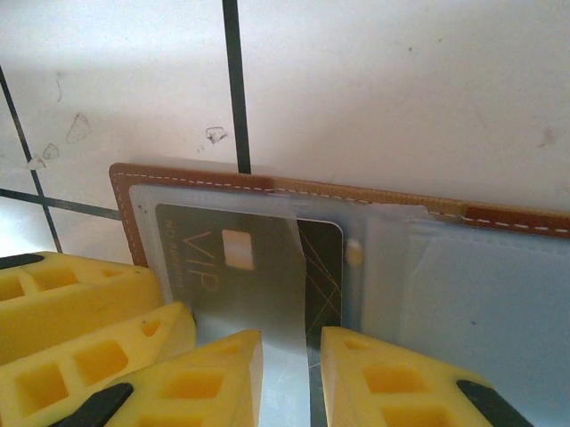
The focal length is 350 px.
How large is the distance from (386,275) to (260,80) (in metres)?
0.05

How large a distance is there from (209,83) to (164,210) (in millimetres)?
37

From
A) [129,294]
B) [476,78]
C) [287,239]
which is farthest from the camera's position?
[129,294]

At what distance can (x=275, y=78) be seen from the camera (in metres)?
0.08

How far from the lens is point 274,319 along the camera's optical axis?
0.10 meters

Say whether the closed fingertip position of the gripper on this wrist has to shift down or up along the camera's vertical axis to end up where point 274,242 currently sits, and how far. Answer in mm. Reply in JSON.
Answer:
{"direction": "up", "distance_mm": 28}

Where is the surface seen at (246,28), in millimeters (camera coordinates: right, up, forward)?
(-9, 42, 78)

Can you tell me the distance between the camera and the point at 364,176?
0.259 feet

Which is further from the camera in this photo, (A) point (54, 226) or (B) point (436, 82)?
(A) point (54, 226)

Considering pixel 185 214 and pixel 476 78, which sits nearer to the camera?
pixel 476 78

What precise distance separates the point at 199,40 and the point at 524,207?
0.263 ft

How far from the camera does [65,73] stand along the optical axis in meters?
0.11

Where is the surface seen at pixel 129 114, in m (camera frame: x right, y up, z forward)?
(-0.046, 0.031, 0.104)

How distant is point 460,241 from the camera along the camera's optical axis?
0.221 feet

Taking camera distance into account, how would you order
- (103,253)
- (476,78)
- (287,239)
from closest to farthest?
(476,78) → (287,239) → (103,253)

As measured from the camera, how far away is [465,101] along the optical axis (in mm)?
65

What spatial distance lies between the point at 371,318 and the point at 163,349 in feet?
0.17

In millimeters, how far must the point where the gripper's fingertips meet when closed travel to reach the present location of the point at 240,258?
27

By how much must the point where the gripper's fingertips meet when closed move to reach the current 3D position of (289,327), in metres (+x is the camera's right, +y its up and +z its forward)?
(-0.001, 0.005, 0.001)

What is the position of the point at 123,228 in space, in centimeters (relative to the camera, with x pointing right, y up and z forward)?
(-5.8, -0.4, 12.6)

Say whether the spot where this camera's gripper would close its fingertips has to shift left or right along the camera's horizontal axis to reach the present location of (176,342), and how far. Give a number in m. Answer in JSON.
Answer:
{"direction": "left", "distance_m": 0.032}

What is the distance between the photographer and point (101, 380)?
0.255 ft

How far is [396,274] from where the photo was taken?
7.6 centimetres

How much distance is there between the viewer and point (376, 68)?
0.07 m

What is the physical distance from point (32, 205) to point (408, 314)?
15.4 centimetres

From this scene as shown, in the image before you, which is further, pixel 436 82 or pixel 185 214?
pixel 185 214
